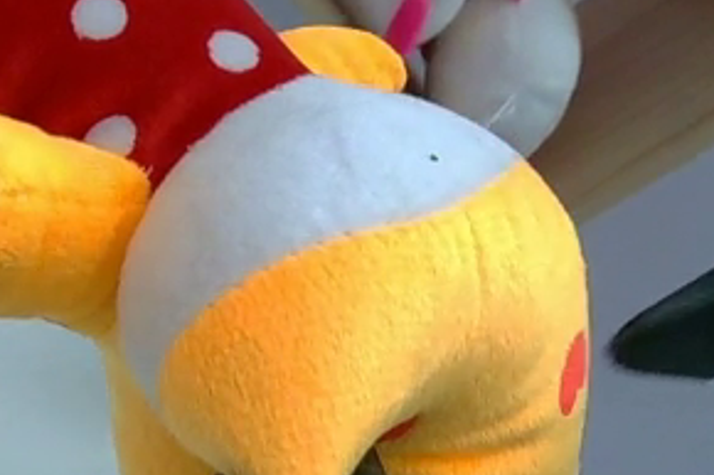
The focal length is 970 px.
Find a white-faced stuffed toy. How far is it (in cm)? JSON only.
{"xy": [503, 65], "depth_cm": 50.2}
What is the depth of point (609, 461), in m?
0.868
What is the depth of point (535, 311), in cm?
13.2
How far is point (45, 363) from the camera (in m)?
0.497
